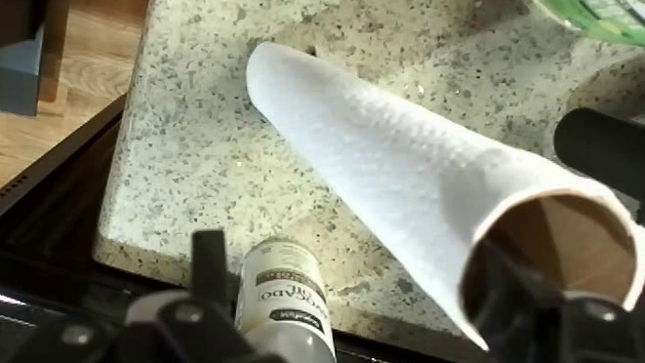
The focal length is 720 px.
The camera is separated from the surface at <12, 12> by 102.5 cm.
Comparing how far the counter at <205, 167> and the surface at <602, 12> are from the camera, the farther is the counter at <205, 167>.
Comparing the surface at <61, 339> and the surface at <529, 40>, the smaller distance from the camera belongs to the surface at <61, 339>.
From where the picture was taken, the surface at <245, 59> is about 43.2 cm away.
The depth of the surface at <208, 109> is 43.9 cm.
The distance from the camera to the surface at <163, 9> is 42.3 cm.
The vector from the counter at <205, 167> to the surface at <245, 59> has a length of 7.2 cm.
